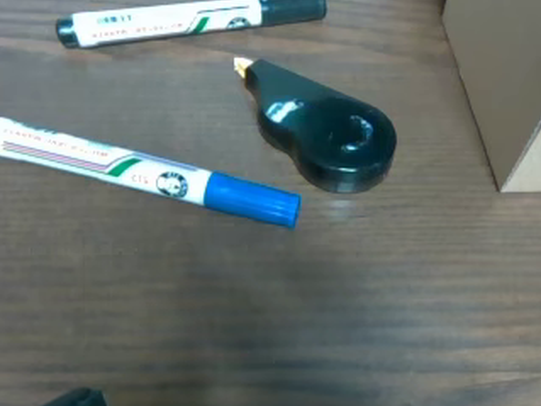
(1) distance camera the surface at (334,269)
(in centimeters) Round it.
Solution: approx. 23 cm
(2) distance camera the surface at (423,203)
(in centimeters) Round it.
Solution: approx. 25 cm
(3) distance camera the surface at (536,55)
(in centimeters) Round it.
Solution: approx. 21 cm
(4) distance camera the surface at (382,101)
(in centimeters) Round it.
Solution: approx. 29 cm
(5) distance camera the blue marker at (138,172)
(in centimeters) Round it.
Solution: approx. 24 cm
(6) distance camera the surface at (200,153)
(in centimeters) Round it.
Solution: approx. 26 cm
(7) Would you say the surface at (338,153) is behind the surface at (236,106), depth-wise, from the camera's view?
Solution: no
